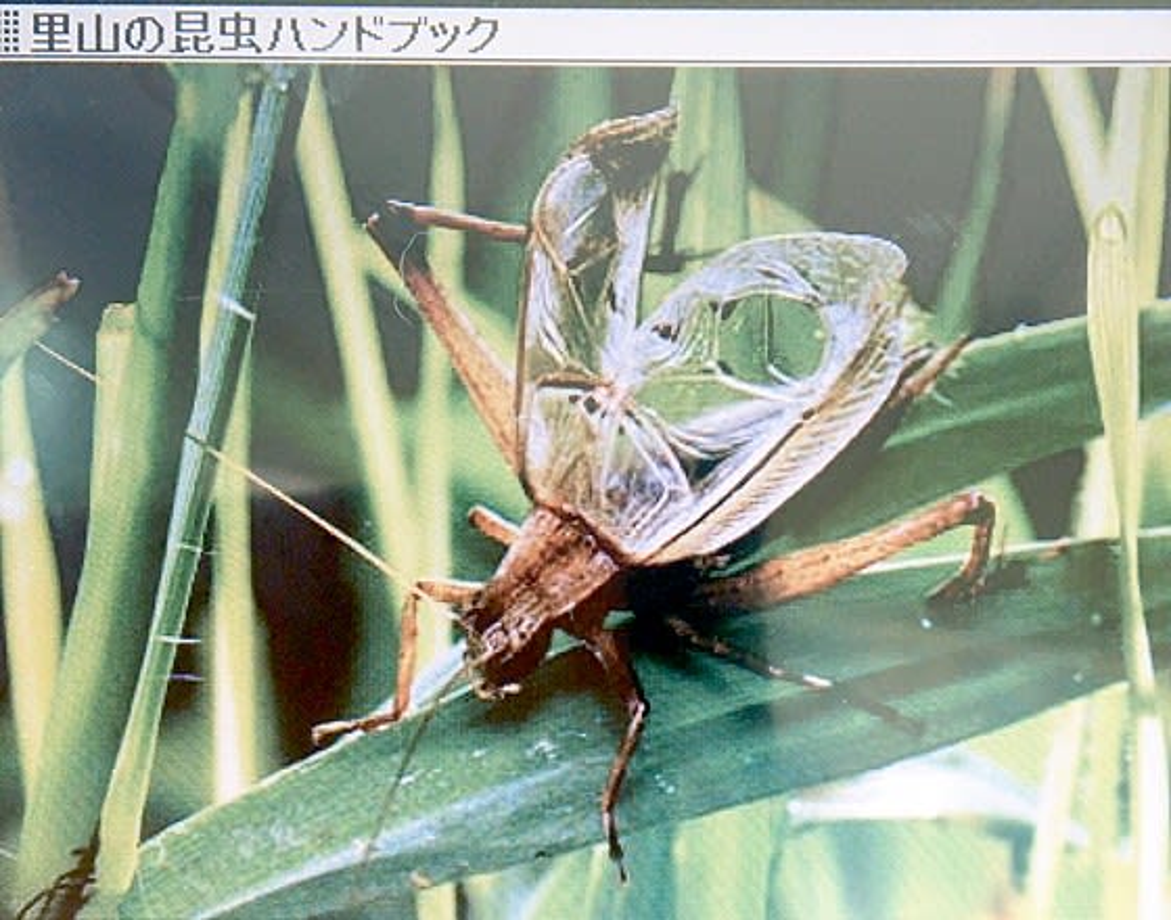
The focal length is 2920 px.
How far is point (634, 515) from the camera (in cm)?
13.8
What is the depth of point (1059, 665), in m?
0.14
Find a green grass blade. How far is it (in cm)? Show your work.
Location: (122, 515)
Edge pixels: (53, 879), (210, 70)
Size in the image = sqrt((210 - 53)^2 + (879 - 70)^2) = 824 px
True size: about 3.9 cm
Depth = focal length * true size / size in the image = 2920 * 3.9 / 824 = 13.8 cm
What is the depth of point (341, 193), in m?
0.14
